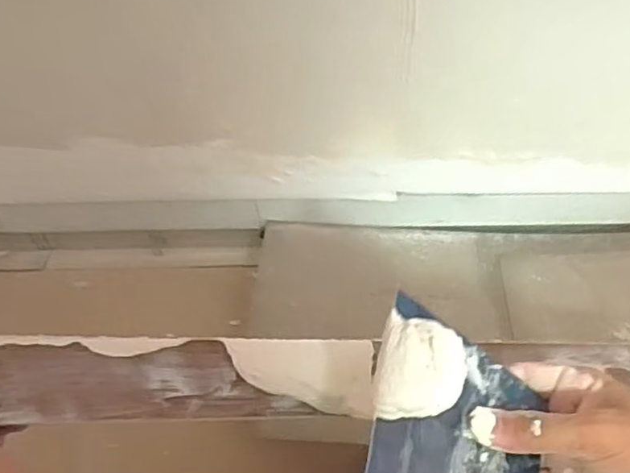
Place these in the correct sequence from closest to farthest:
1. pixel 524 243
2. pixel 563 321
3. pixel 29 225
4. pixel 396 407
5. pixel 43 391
1. pixel 396 407
2. pixel 43 391
3. pixel 563 321
4. pixel 524 243
5. pixel 29 225

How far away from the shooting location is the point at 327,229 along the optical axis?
59.0cm

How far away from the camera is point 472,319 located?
524 millimetres

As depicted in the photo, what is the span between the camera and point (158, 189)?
59.7cm

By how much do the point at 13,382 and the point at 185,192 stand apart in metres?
0.260

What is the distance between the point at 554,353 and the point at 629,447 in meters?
0.138

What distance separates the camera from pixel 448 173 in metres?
0.530

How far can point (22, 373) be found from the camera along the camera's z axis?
371 millimetres

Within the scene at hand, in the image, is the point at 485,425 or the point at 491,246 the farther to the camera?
the point at 491,246

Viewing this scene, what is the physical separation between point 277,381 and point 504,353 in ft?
0.504

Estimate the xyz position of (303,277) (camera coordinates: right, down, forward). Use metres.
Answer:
(-0.008, 0.035, 0.533)

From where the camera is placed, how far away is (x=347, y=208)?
0.585 m

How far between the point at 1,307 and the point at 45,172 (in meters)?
0.136

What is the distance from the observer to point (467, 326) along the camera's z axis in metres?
0.519

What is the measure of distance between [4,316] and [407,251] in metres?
0.372

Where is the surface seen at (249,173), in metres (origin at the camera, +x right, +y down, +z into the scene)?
(-0.052, -0.050, 0.561)

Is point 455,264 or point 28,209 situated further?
point 28,209

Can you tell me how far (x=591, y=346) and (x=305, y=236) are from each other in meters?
0.261

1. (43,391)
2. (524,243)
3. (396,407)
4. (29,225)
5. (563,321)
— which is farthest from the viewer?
(29,225)

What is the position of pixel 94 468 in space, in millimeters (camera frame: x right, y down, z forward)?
(-163, 174, 483)

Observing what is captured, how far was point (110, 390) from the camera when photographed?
1.226 ft

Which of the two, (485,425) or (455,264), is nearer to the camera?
(485,425)

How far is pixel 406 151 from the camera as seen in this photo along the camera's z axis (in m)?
0.518
